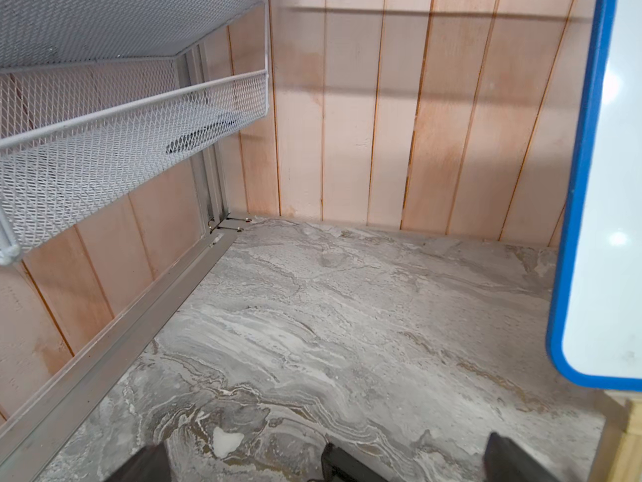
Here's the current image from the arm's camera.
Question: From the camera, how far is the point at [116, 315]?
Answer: About 33.6 cm.

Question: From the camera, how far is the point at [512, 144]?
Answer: About 41.2 cm.

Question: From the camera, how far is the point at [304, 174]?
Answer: About 48.4 cm.

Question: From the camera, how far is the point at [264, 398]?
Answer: About 23.7 cm.

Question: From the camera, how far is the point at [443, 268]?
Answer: About 37.5 cm.

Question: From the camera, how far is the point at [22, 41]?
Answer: About 21.6 cm.

